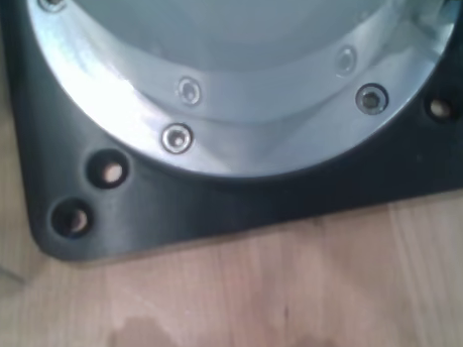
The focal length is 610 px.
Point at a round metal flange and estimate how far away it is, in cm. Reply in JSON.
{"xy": [285, 117], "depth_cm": 13.4}
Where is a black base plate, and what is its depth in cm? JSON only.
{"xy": [420, 155], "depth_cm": 17.3}
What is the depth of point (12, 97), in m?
0.181
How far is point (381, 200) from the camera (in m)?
0.175
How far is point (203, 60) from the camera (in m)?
0.102
